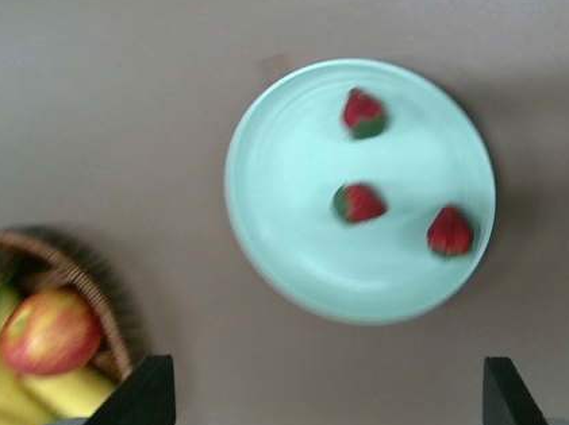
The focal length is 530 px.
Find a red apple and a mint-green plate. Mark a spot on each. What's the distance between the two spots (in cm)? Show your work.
Red apple: pixel (52, 333), depth ≈ 42.6 cm
Mint-green plate: pixel (364, 273), depth ≈ 40.5 cm
Difference in the image plane ≈ 26.2 cm
Depth difference = 42.6 - 40.5 = 2.1 cm
Total distance = sqrt(difference in the image plane^2 + depth difference^2) = sqrt(26.2^2 + 2.1^2) = 26.3 cm
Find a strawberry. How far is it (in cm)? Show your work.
Pixel: (450, 235)
Edges: (438, 254), (464, 216)
Span in pixels = sqrt((464 - 438)^2 + (254 - 216)^2) = 46 px
Physical span ≈ 3.2 cm
Distance from the camera = focal length * physical span / span in pixels = 530 * 3.2 / 46 = 36.9 cm
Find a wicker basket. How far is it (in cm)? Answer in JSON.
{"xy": [52, 259], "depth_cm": 44.3}
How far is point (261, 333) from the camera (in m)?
0.455
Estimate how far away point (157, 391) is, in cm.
13.7
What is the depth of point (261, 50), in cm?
38.6
